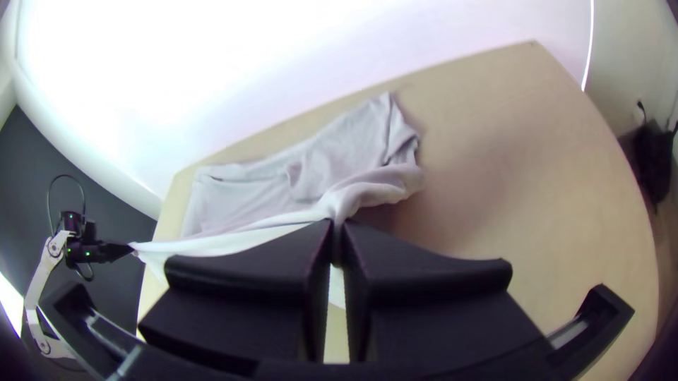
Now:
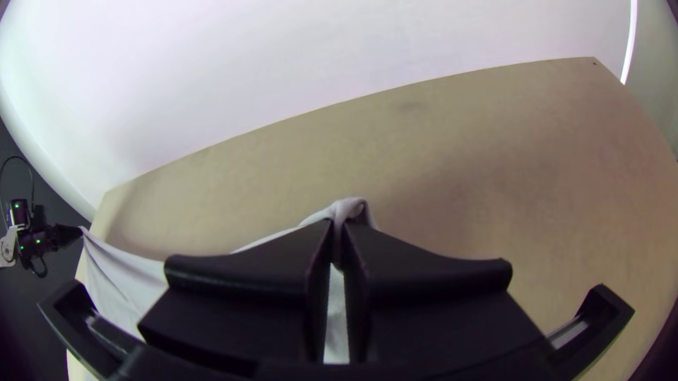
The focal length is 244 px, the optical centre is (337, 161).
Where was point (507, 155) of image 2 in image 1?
[452, 105]
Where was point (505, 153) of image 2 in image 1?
[451, 104]
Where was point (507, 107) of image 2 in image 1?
[457, 81]
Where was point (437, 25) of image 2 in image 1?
[418, 37]
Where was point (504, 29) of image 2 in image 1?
[461, 32]
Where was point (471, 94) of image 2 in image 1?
[438, 76]
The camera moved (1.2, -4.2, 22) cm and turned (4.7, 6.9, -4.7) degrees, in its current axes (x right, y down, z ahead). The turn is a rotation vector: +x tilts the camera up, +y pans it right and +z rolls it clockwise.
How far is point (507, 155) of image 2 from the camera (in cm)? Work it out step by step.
Match in image 1: (452, 105)
Lens distortion: too large to triangulate
Depth ≈ 15.5 cm
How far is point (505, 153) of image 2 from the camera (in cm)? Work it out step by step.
Match in image 1: (451, 104)
Lens distortion: too large to triangulate
Depth ≈ 15.7 cm
